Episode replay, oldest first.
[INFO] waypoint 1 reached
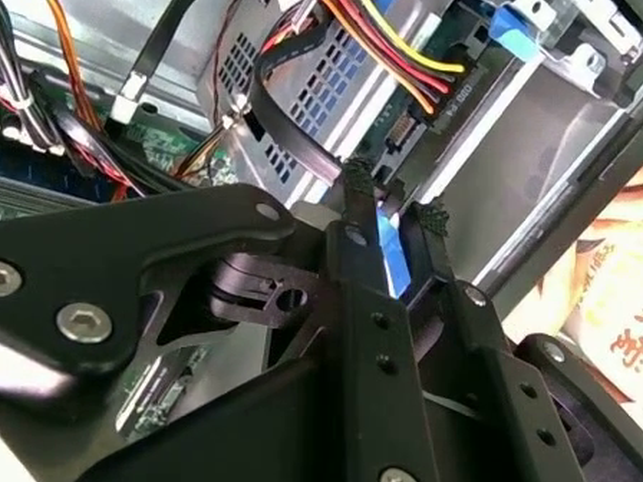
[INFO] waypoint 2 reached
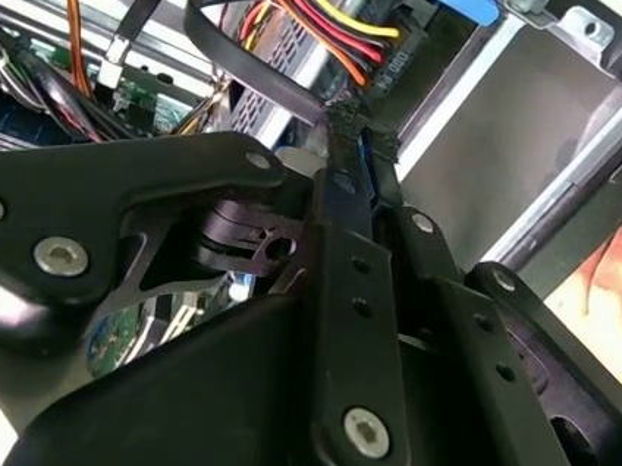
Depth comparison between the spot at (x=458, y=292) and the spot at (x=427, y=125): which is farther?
The spot at (x=427, y=125)

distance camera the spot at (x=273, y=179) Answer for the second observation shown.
Approx. 10.9cm

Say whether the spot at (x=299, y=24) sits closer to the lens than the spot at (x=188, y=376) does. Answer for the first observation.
Yes

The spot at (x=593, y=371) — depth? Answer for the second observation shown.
Approx. 10.3cm

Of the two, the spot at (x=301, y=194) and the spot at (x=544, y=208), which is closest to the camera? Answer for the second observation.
The spot at (x=301, y=194)

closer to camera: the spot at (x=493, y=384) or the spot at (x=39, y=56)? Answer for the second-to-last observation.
The spot at (x=493, y=384)

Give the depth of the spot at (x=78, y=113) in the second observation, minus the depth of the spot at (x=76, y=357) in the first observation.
16.7cm

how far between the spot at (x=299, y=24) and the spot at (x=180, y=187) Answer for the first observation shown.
Approx. 8.6cm

